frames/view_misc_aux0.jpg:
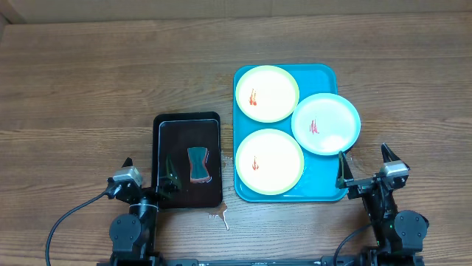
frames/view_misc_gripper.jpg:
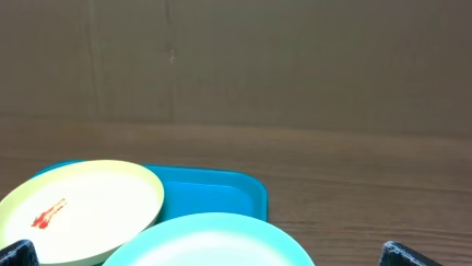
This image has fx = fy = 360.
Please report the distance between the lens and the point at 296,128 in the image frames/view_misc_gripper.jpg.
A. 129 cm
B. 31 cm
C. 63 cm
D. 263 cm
C. 63 cm
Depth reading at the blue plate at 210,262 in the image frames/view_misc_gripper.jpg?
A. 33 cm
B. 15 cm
A. 33 cm
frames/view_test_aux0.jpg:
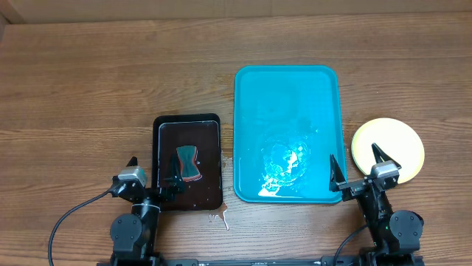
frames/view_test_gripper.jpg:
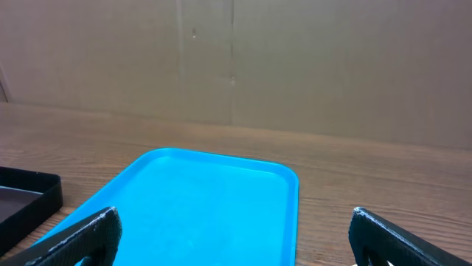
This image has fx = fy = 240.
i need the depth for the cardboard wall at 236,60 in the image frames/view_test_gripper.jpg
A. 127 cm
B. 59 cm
B. 59 cm
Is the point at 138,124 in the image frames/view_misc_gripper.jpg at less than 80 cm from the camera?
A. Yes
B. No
A. Yes
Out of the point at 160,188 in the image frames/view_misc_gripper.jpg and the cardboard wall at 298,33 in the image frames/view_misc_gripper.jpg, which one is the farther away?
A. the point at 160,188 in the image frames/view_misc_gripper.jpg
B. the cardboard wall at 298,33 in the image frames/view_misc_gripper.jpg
B. the cardboard wall at 298,33 in the image frames/view_misc_gripper.jpg
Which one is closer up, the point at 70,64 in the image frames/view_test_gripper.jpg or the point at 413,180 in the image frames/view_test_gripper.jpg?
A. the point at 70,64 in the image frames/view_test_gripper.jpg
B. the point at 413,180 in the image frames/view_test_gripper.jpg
B. the point at 413,180 in the image frames/view_test_gripper.jpg
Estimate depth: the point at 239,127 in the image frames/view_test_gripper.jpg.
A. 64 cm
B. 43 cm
A. 64 cm
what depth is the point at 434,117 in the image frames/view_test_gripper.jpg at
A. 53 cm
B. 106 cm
A. 53 cm
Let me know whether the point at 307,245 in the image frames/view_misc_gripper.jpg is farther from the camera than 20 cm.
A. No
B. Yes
B. Yes
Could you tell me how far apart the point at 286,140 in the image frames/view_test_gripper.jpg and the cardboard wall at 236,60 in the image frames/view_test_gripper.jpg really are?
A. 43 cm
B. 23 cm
B. 23 cm
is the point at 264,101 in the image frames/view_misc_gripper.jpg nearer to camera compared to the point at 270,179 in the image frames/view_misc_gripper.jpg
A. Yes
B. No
B. No
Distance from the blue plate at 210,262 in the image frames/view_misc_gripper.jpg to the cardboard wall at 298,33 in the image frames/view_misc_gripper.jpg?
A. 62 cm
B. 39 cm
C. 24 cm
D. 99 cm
B. 39 cm
